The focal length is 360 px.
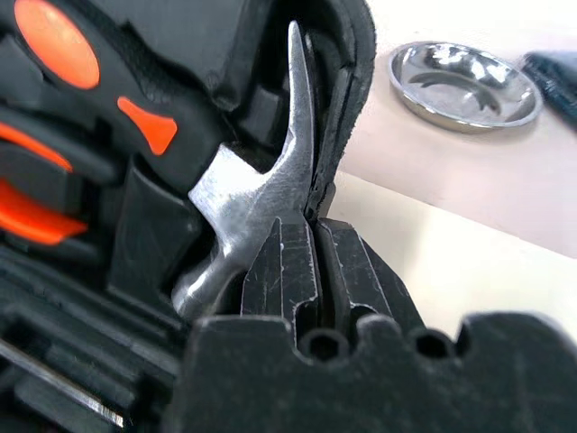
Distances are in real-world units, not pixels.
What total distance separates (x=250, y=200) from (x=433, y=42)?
289 millimetres

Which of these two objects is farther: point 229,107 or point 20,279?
point 20,279

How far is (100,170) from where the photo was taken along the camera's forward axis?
133mm

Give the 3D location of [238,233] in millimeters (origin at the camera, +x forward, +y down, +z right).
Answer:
(118, 6, -16)

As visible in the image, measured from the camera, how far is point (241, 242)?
119mm

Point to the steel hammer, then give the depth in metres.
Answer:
[261,194], 0.110 metres

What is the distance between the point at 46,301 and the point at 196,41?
0.407 feet

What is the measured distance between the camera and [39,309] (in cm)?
14.9

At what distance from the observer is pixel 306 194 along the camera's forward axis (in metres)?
0.11

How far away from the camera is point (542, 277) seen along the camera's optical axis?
7.82 inches

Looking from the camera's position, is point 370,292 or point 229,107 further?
point 229,107

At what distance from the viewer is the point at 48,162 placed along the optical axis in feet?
0.47

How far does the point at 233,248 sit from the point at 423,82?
256 millimetres

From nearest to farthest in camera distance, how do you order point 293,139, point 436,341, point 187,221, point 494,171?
point 436,341
point 293,139
point 187,221
point 494,171

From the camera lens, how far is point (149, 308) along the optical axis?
152 mm

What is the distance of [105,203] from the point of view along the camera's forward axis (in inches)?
5.89

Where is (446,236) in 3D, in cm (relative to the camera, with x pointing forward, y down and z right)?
(21.2, 1.4, 9.5)
